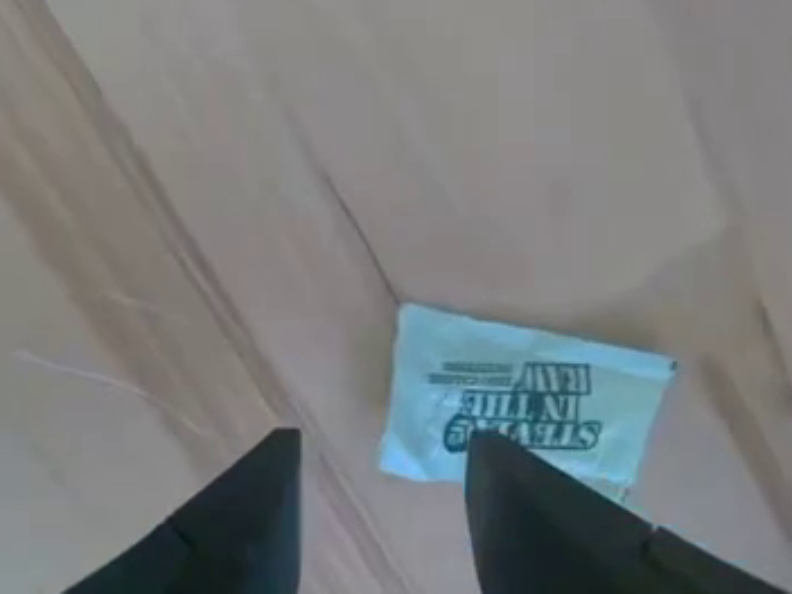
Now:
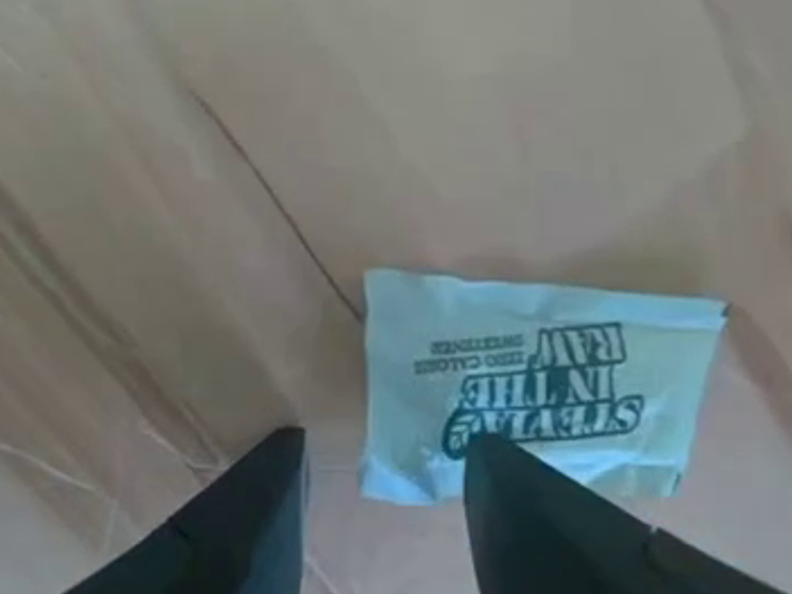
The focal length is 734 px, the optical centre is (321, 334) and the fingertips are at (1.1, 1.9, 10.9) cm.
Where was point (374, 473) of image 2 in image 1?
[390, 453]
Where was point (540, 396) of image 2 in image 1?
[521, 412]
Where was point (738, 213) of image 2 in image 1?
[708, 290]
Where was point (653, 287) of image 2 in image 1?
[620, 341]
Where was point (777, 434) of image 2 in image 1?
[737, 459]
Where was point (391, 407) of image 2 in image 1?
[407, 406]
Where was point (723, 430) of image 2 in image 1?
[677, 456]
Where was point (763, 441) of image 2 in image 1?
[725, 463]
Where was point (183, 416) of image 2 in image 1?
[284, 391]
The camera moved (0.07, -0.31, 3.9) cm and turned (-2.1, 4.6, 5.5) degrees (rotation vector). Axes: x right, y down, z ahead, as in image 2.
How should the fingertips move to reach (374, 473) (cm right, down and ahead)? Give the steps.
Same point in image 1: (390, 453)
Lens distortion: small
With the camera's turn undone = (390, 453) rotated by (2.1, -4.6, -5.5) degrees = (340, 421)
Shift in y = 421 - 473 = -52 px
Pixels from centre = 421 - 334 = 87 px
Depth = (focal length · move down - pixels from centre · move ahead) / shift = (734 · (-0.31) - 87 · 3.9) / (-52) = (-227.54 - 339.3) / (-52) = -566.84 / (-52) = 10.9 cm
Right of the camera = (x - centre x) · depth / focal length = (374 - 321) · 10.9 / 734 = 0.8 cm
Down from the camera = (y - centre y) · depth / focal length = (473 - 334) · 10.9 / 734 = 2.1 cm
From the fingertips = (right, down, depth) - fingertips = (0.8, 2.1, 10.9) - (1.1, 1.9, 10.9) = (-0.3, 0.2, 0.0) cm
If I closed now, would that point be between the fingertips? yes
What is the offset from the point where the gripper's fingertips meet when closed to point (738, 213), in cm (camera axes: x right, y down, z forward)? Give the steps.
Same point in image 1: (708, 290)
Lens distortion: small
With the camera's turn undone = (708, 290) rotated by (2.1, -4.6, -5.5) degrees = (630, 232)
Shift in x = 630 - 738 = -108 px
Pixels from centre = 630 - 321 = 309 px
Depth = (focal length · move right - pixels from centre · move ahead) / shift = (734 · 0.07 - 309 · 3.9) / (-108) = (51.38 - 1205.1) / (-108) = -1153.72 / (-108) = 10.7 cm
Right of the camera = (x - centre x) · depth / focal length = (738 - 321) · 10.7 / 734 = 6.1 cm
Down from the camera = (y - centre y) · depth / focal length = (213 - 334) · 10.7 / 734 = -1.8 cm
From the fingertips = (right, down, depth) - fingertips = (6.1, -1.8, 10.7) - (1.1, 1.9, 10.9) = (5.0, -3.7, -0.2) cm
If I closed now, would that point be between the fingertips? no
